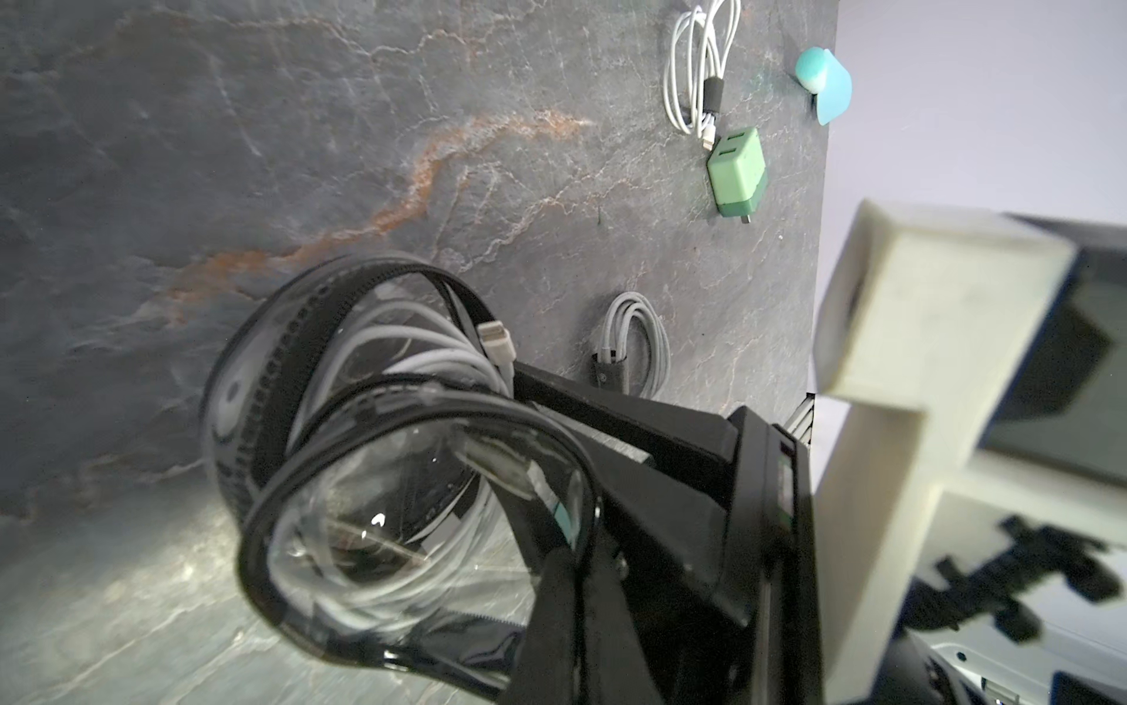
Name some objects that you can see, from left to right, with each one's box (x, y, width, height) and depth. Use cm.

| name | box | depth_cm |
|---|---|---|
| white coiled cable | [663, 0, 78, 150] | 26.3 |
| green charger | [707, 128, 61, 93] | 27.7 |
| light blue plastic object | [795, 47, 57, 78] | 37.0 |

